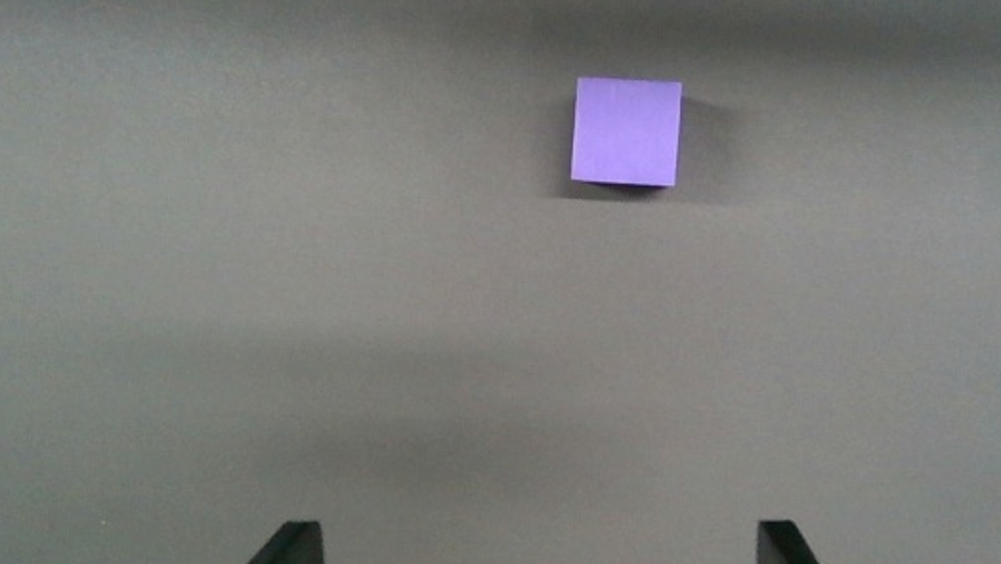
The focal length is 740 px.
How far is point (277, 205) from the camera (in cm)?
51.5
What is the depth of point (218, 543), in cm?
55.1
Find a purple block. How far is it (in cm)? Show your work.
Location: (627, 119)
Opposite edges: (576, 128), (677, 135)
Size in the image = √((677 − 576)² + (135 − 128)²) = 101 px
Actual size ≈ 6.0 cm
Depth = focal length × actual size ÷ size in the image = 740 × 6.0 ÷ 101 = 44.0 cm
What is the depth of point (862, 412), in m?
0.504
